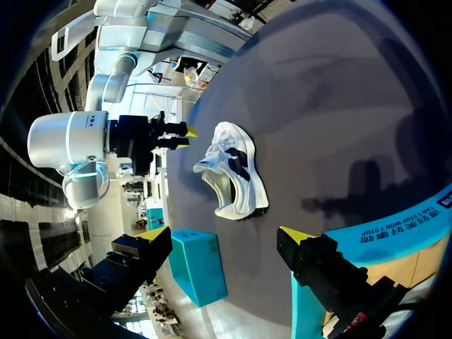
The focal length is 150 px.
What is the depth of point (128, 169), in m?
3.554
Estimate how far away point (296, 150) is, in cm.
29.1
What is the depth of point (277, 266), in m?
0.309
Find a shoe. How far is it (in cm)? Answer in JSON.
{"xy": [228, 169], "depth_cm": 33.1}
